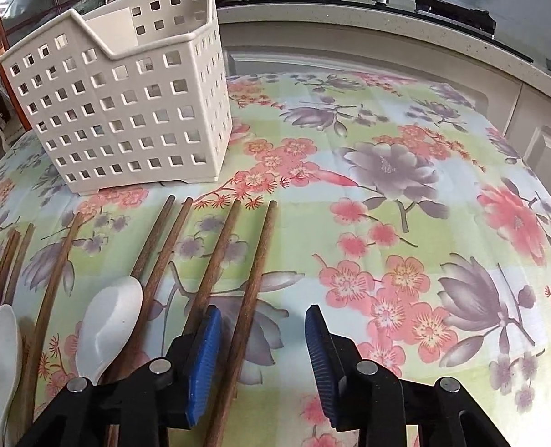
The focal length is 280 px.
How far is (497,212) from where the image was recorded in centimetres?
17.4

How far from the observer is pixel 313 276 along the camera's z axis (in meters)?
0.146

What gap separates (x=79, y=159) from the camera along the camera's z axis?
7.02 inches

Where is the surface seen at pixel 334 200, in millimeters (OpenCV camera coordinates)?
(39, -15, 183)

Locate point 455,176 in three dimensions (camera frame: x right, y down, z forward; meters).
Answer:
(0.152, -0.043, 0.201)

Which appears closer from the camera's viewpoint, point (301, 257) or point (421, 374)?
point (421, 374)

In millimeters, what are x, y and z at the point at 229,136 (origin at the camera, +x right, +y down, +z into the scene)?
(-39, -76, 232)

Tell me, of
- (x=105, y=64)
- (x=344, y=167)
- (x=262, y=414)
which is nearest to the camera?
(x=262, y=414)

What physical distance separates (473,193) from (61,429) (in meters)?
0.275

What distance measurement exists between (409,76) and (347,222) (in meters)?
0.473

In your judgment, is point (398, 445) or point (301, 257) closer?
point (398, 445)

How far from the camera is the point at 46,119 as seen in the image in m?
0.145

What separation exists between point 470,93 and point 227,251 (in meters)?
0.555

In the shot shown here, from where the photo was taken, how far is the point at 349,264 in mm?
150

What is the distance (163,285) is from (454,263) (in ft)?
0.569

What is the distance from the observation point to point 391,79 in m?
0.353

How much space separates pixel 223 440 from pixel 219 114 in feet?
0.662

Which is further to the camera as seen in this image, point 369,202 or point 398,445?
point 369,202

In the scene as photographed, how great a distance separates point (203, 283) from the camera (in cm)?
14.3

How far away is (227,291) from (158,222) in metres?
0.069

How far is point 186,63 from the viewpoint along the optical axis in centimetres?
13.1

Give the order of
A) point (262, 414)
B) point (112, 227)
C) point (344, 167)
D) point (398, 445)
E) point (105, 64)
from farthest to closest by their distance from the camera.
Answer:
1. point (344, 167)
2. point (112, 227)
3. point (105, 64)
4. point (262, 414)
5. point (398, 445)

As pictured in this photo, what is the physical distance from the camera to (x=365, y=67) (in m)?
0.499
